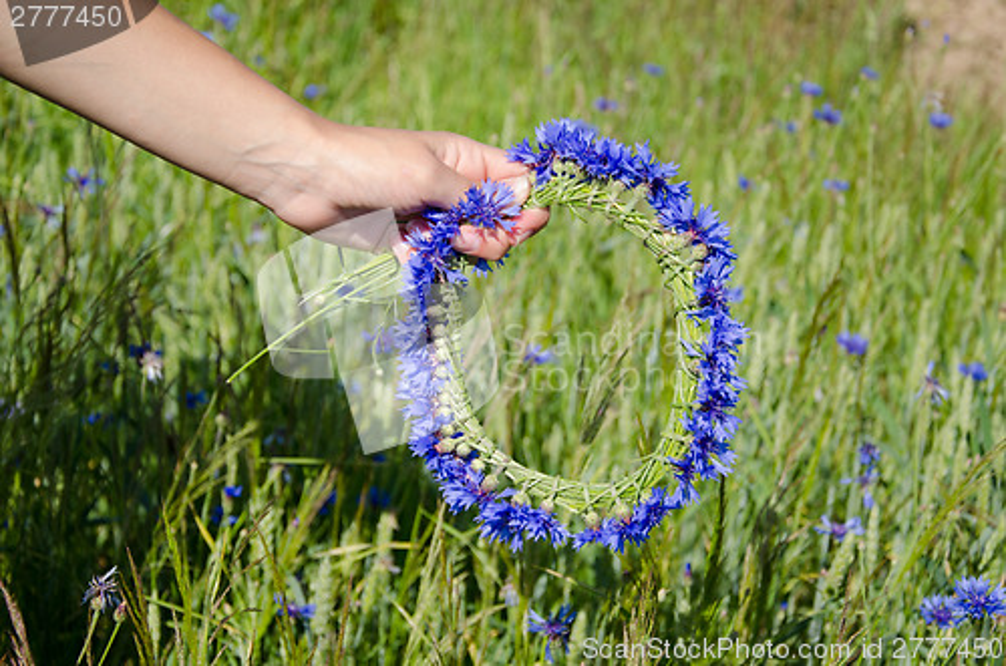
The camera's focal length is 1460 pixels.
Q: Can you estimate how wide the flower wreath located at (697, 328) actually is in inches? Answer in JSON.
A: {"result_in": 9.8}
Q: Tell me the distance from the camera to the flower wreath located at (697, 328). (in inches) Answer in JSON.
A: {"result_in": 35.2}
